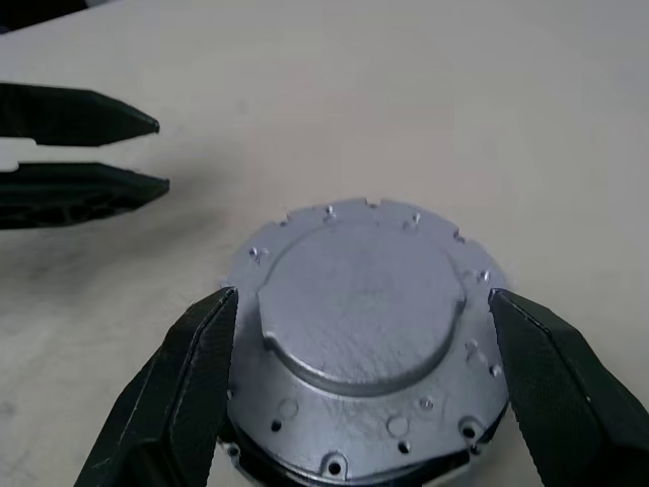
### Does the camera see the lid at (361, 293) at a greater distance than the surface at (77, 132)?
No.

